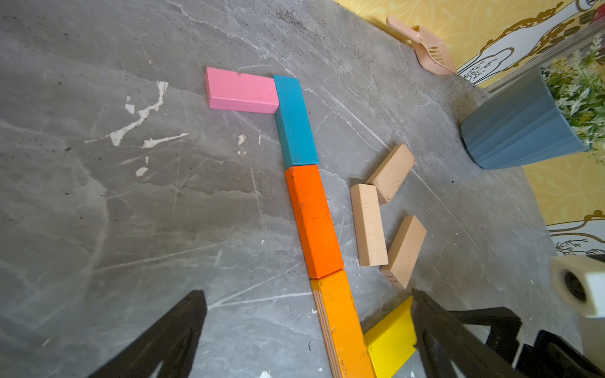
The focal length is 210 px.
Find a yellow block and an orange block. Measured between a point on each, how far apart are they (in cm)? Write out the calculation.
Yellow block: pixel (391, 336), depth ≈ 18.1 cm
Orange block: pixel (307, 194), depth ≈ 18.4 cm
Difference across the image ≈ 13.4 cm
Depth difference = 18.4 - 18.1 = 0.3 cm
Distance = √(difference across the image² + depth difference²) = √(13.4² + 0.3²) = 13.4 cm
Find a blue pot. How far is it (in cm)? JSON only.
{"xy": [517, 130], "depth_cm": 32.0}
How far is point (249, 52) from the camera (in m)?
0.219
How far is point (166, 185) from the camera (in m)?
0.147
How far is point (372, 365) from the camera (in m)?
0.165
